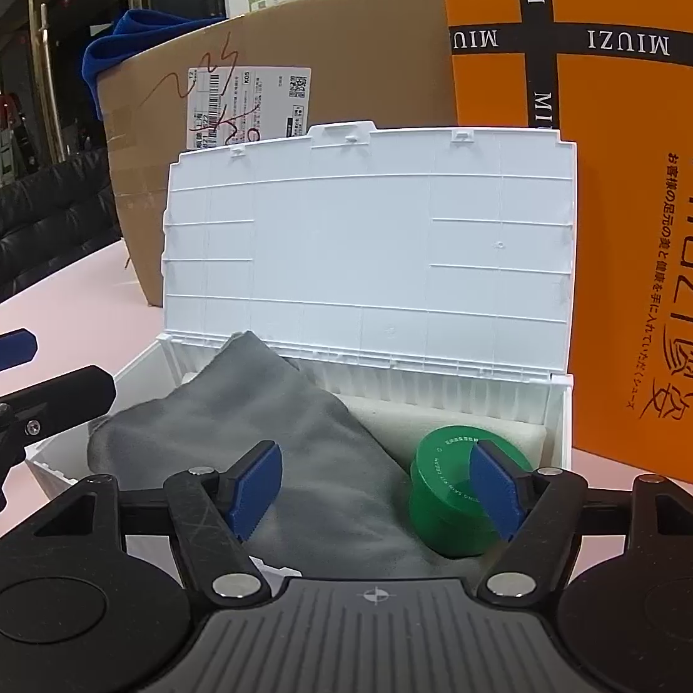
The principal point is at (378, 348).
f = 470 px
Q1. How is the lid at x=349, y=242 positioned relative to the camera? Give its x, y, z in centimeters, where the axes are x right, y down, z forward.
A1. -1.0, -4.2, 20.3

